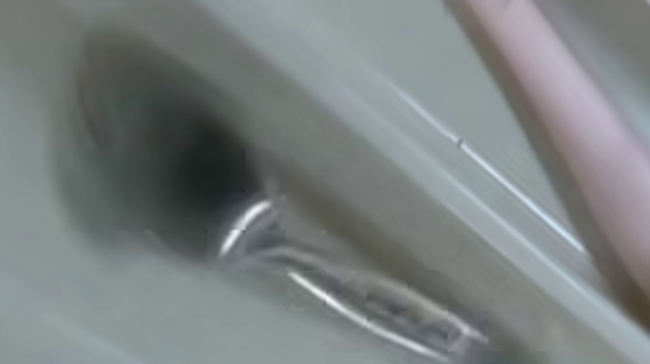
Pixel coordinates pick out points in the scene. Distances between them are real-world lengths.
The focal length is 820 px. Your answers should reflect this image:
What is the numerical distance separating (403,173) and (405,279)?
0.083ft

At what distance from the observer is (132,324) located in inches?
6.89

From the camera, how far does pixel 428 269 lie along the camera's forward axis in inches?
7.56

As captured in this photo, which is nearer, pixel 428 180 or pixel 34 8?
pixel 34 8

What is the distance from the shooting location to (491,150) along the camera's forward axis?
18.9cm

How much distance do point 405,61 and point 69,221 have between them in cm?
7.9

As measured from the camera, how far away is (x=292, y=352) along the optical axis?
7.37 inches

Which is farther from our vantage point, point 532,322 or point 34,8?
point 532,322

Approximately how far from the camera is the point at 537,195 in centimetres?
19.5

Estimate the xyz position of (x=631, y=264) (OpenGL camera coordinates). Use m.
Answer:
(0.073, -0.019, -0.202)

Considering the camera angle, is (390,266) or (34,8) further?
(390,266)

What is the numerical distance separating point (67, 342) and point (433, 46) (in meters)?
0.100

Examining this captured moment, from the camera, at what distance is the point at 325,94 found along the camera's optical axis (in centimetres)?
12.7

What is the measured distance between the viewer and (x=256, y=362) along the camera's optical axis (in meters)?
0.185

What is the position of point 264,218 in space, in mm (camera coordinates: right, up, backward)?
(-13, -8, -178)

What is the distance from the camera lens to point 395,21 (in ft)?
0.578

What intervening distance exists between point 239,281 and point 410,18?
0.068 meters

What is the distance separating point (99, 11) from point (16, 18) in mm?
16

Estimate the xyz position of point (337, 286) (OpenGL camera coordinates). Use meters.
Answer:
(0.003, -0.023, -0.187)

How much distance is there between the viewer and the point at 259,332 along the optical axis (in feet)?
0.603
